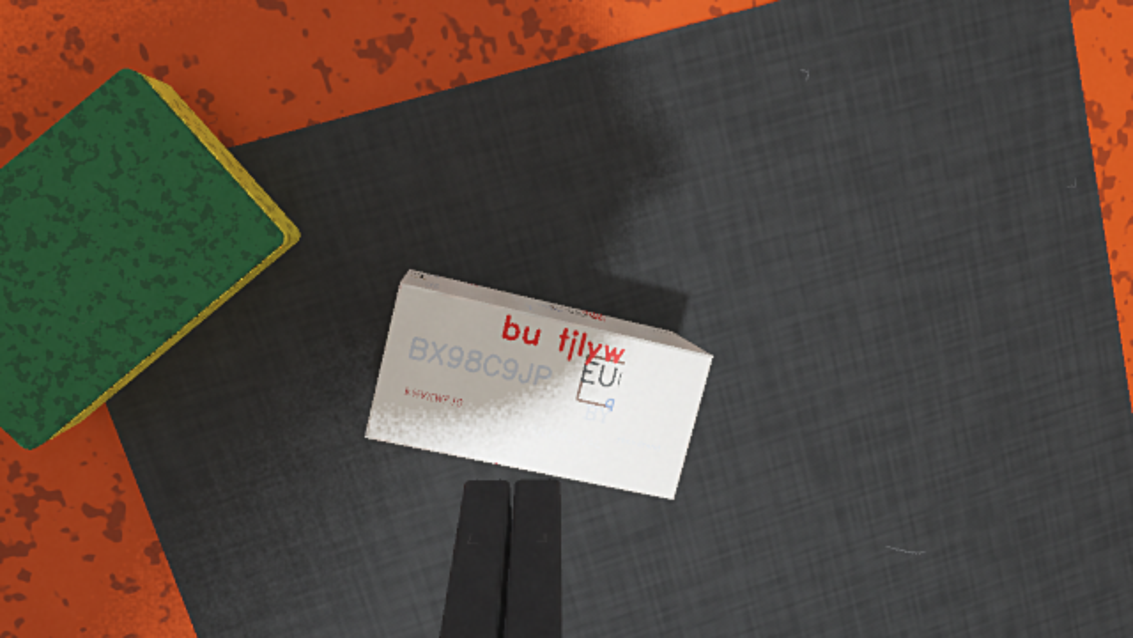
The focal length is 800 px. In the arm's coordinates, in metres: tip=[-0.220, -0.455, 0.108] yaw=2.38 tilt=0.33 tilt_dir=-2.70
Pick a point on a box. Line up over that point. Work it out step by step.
Box: at (537, 387)
Where the gripper would land: (487, 362)
Gap right in the image ≈ 0.015 m
Gap up in the image ≈ -0.008 m
Image right, in the arm's axes = (cos(yaw), sin(yaw)) = (cos(2.38), sin(2.38)) = (-0.724, 0.690)
Image up, in the arm's axes = (-sin(yaw), cos(yaw)) = (-0.690, -0.724)
Move = gap right × image right + gap up × image up = 0.015 × (-0.724, 0.690) + (-0.008) × (-0.690, -0.724) = (-0.005, 0.016) m
New position = tip + move = (-0.220, -0.455) + (-0.005, 0.016) = (-0.225, -0.439) m
Distance to move = √((-0.005)² + 0.016²) = 0.017 m
Lined up already (within 0.02 m)? 0.017 < 0.02, so yes
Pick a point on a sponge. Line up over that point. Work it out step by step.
Sponge: at (117, 248)
Where the gripper would land: (487, 362)
Gap right in the image ≈ -0.107 m
Gap up in the image ≈ 0.034 m
Image right, in the arm's axes = (cos(yaw), sin(yaw)) = (cos(2.38), sin(2.38)) = (-0.724, 0.690)
Image up, in the arm's axes = (-sin(yaw), cos(yaw)) = (-0.690, -0.724)
Move = gap right × image right + gap up × image up = -0.107 × (-0.724, 0.690) + 0.034 × (-0.690, -0.724) = (0.054, -0.098) m
New position = tip + move = (-0.220, -0.455) + (0.054, -0.098) = (-0.166, -0.553) m
Distance to move = √(0.054² + (-0.098)²) = 0.112 m
Lined up already (within 0.02 m)? 0.112 ≥ 0.02, so no
